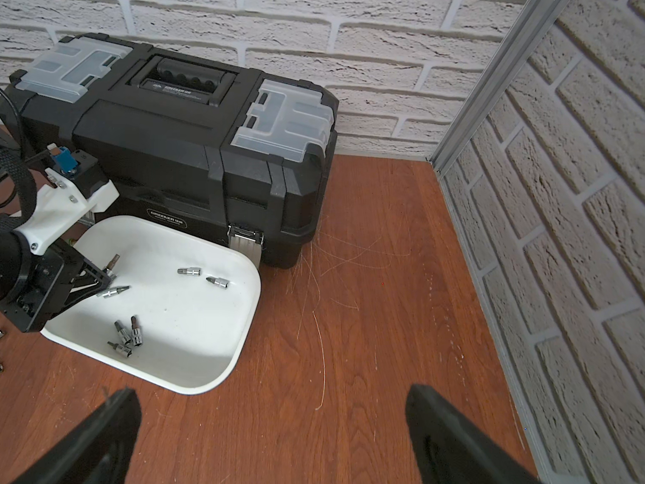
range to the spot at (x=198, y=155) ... 11.4 inches
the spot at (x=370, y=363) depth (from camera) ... 15.4 inches
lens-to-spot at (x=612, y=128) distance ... 14.6 inches
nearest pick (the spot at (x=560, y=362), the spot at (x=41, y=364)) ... the spot at (x=41, y=364)
